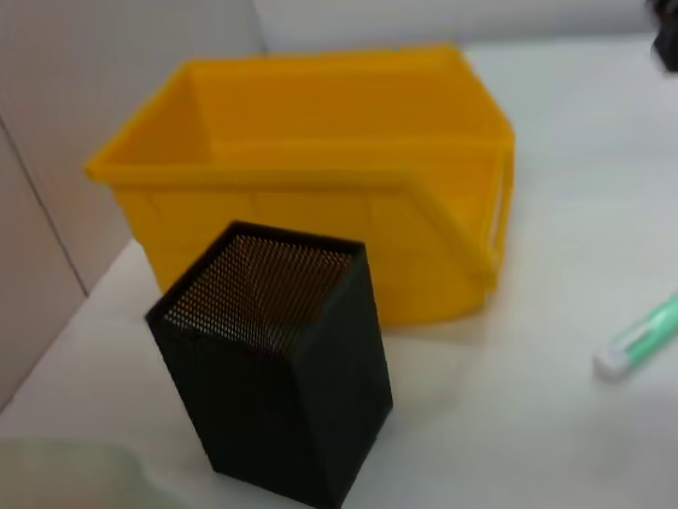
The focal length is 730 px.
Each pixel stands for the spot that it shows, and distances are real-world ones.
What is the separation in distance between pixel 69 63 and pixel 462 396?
32.6 centimetres

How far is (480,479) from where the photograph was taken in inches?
13.51

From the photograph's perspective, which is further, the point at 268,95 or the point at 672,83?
the point at 672,83

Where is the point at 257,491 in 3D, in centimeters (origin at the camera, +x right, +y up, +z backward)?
(-4.0, -11.6, -35.7)

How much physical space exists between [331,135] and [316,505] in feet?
0.807

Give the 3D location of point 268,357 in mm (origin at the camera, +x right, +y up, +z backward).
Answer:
(-27, -40, -280)

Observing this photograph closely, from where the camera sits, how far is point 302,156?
1.654ft

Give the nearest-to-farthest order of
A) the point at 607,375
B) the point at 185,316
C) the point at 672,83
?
1. the point at 185,316
2. the point at 607,375
3. the point at 672,83

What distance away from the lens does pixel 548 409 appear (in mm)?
369

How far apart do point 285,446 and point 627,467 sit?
0.154 metres

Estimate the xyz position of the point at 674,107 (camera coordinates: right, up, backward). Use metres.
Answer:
(0.255, 0.111, -0.575)

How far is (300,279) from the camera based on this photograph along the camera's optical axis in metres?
0.349

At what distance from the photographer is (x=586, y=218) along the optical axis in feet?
1.587

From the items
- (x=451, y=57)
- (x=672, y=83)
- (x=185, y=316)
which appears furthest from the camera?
(x=672, y=83)

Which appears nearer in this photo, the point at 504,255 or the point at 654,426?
the point at 654,426

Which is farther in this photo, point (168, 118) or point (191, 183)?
point (168, 118)

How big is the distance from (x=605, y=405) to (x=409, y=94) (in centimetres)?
21.5

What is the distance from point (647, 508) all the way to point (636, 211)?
0.219 metres

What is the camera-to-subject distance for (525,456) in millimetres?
349

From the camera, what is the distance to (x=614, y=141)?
0.551 metres

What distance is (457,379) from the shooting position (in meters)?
0.393

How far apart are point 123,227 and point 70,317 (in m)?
0.086

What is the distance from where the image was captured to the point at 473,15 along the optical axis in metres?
0.742
